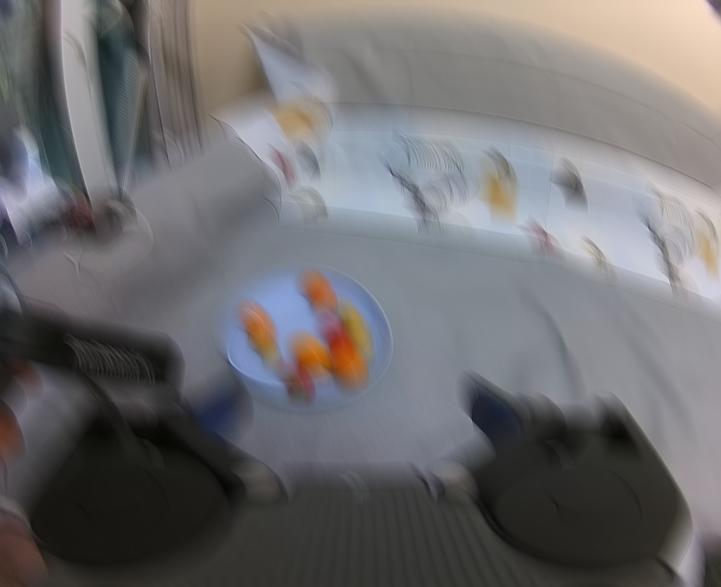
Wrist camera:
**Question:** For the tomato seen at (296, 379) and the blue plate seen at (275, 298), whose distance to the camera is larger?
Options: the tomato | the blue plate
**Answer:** the blue plate

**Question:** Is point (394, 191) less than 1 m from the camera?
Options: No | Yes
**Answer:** Yes

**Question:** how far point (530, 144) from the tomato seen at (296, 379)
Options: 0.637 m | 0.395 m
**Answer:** 0.637 m

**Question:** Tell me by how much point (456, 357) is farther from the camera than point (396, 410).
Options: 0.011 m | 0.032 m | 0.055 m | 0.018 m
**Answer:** 0.055 m

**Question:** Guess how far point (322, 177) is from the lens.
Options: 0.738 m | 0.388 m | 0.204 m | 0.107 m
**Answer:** 0.738 m

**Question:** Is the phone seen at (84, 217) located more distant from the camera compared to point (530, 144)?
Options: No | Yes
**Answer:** No

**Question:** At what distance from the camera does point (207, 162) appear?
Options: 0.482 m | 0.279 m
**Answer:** 0.482 m

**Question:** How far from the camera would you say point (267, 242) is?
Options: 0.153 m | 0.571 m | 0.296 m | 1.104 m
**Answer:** 0.571 m

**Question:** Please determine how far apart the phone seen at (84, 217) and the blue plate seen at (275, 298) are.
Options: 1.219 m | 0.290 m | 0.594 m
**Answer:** 0.290 m

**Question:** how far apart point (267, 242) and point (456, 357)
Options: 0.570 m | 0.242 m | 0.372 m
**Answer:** 0.372 m

